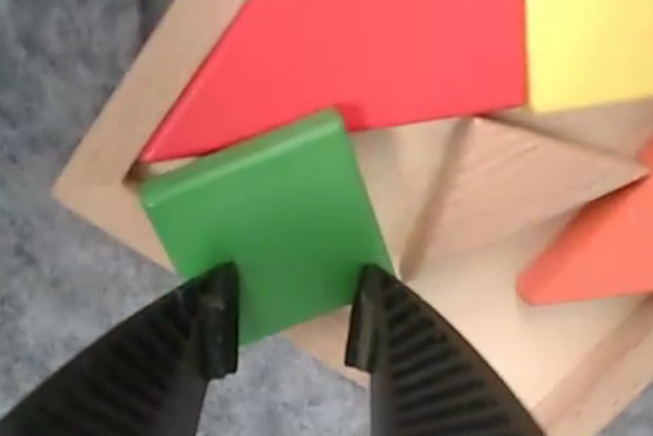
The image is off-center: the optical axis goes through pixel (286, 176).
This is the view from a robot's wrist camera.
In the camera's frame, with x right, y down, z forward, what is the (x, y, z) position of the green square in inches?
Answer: 0.0, 0.2, 4.7
